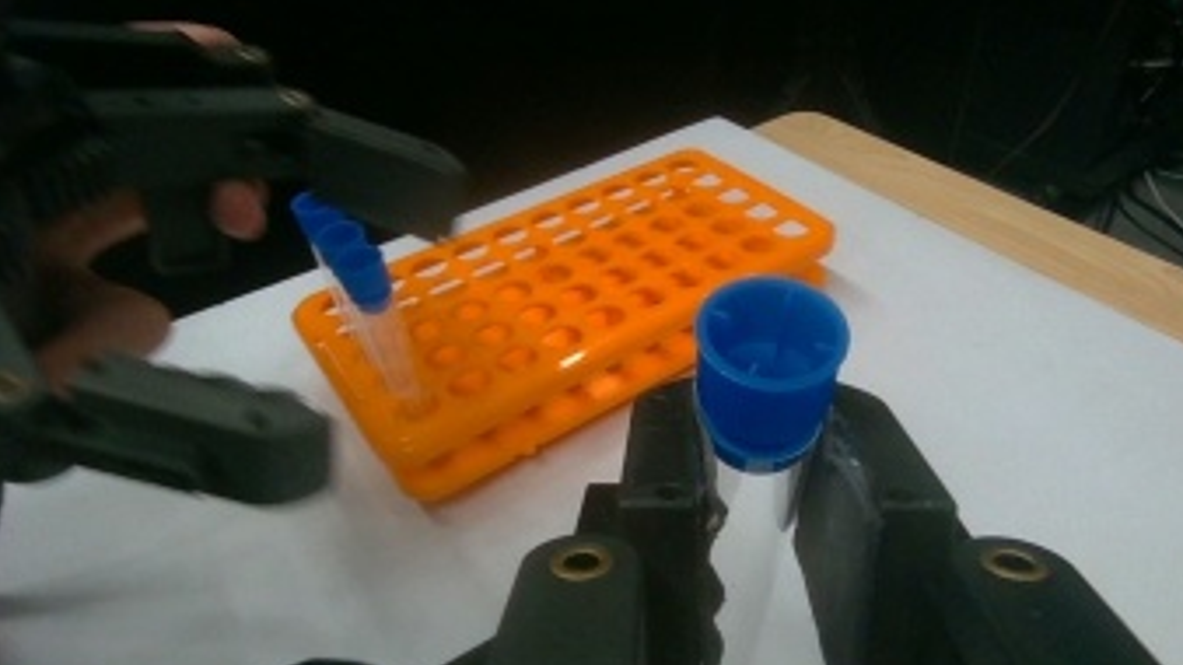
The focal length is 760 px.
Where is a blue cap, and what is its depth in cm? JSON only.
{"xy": [768, 327], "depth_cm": 8.1}
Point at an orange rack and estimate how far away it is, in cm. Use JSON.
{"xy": [547, 306], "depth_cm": 34.6}
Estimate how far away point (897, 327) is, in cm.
39.8
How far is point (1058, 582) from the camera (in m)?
0.067
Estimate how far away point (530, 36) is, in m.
1.097
